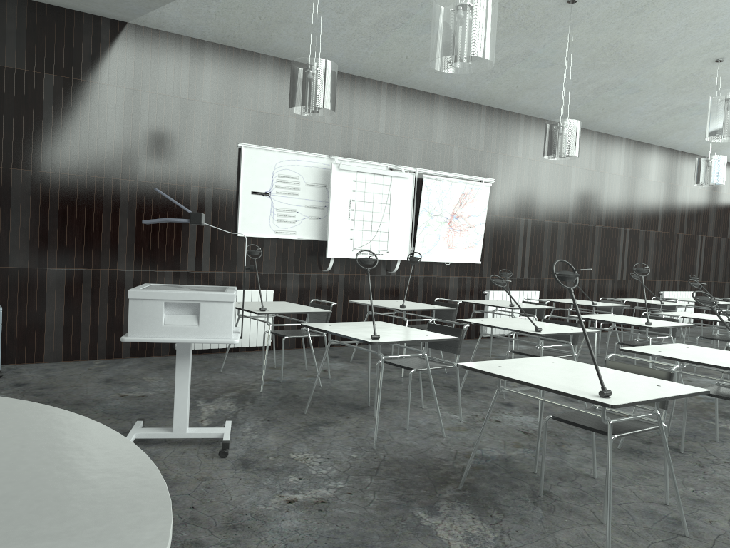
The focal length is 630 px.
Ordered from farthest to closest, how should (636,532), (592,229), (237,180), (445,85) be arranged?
(592,229) > (445,85) > (237,180) > (636,532)

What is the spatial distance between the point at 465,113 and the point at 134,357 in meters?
5.25

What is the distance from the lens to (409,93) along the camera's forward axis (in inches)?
316

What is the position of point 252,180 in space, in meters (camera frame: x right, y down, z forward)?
(-1.21, -1.01, 6.84)

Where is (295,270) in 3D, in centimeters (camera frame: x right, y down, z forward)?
(-80, -4, 723)

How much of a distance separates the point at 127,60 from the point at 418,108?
3.60 metres

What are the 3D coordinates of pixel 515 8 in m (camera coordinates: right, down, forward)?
(1.57, -2.78, 6.62)

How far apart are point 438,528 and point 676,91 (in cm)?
833

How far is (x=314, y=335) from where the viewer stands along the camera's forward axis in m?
5.66

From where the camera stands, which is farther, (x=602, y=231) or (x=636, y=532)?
(x=602, y=231)

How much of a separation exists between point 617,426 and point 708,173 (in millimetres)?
6283

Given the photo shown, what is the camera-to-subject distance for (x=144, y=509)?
42.7 inches

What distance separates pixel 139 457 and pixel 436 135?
744 centimetres

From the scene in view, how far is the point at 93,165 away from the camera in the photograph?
597cm

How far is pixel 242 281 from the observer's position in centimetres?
688

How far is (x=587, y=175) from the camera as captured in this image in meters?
10.1

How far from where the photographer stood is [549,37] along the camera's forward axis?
724 cm

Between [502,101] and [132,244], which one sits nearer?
[132,244]

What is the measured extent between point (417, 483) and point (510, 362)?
80 centimetres

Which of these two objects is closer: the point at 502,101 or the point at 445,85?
the point at 445,85

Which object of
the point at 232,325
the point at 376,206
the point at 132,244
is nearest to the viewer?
the point at 232,325

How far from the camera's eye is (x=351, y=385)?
218 inches

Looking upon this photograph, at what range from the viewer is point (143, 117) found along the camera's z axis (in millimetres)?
6211
